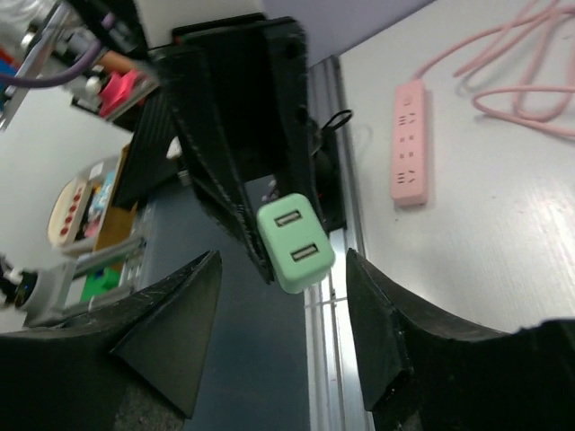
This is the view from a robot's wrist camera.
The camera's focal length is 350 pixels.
(1) Which way would a fan aimed from the pink power strip at the teal plug push the air, right or left as seen by the camera?
Solution: Left
(2) If the teal plug drifted to the left in the image and the pink power strip didn't move, would the two get closer horizontally?
Solution: No
(3) A robot ignoring depth compares the image sizes of the pink power strip and the teal plug. Would it overestimate or underestimate the true size of the teal plug relative to the pink power strip?
Solution: Overestimate
(4) Would a depth camera at this viewpoint give the teal plug a greater depth reading than the pink power strip?
Solution: No
